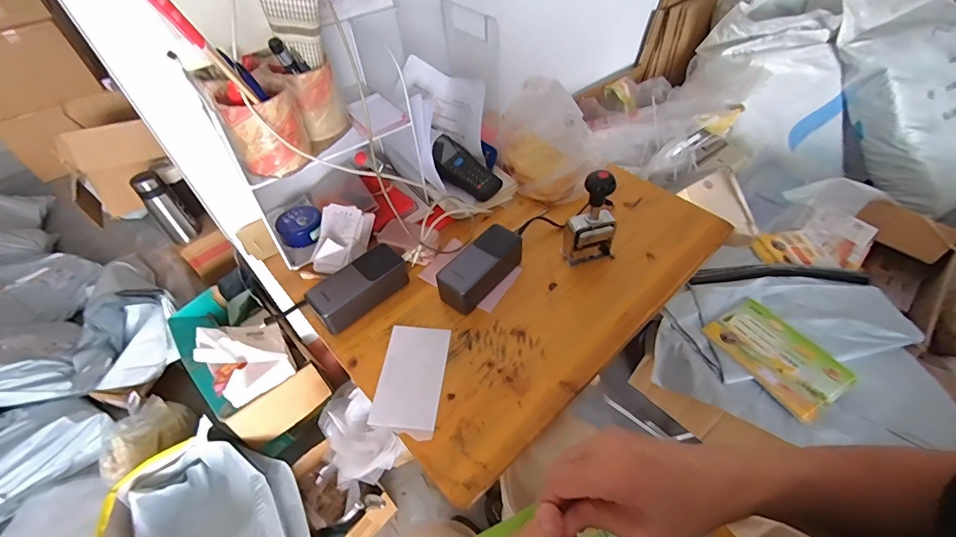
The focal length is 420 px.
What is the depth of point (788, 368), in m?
0.798
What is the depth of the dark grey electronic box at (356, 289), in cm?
58.2
